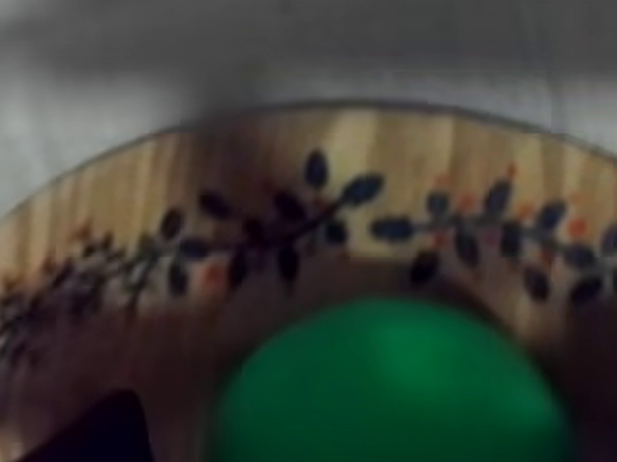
Point <434, 341> and point <289, 55> differ in depth, and the closer of them is point <434, 341>.
Of point <409, 244> and point <372, 428>, the one with the larger depth is point <409, 244>.
From the lens, point <585, 101> is about 14.9 cm away.
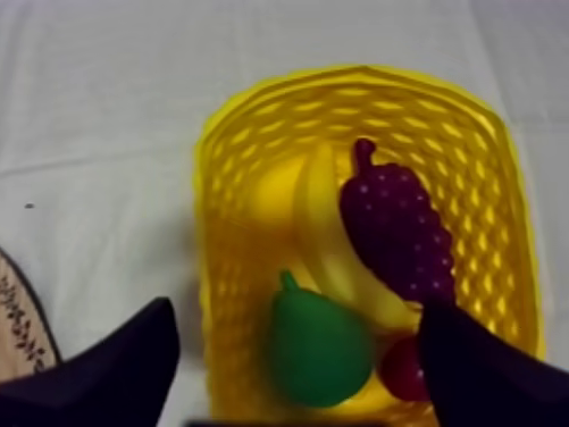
Point <409, 331> and point <534, 260> differ in depth, and the closer of them is point <534, 260>.
Of point <53, 21> and point <304, 203>, the one with the larger depth is point <53, 21>.
From the lens, point <137, 116> is about 33.4 cm away.
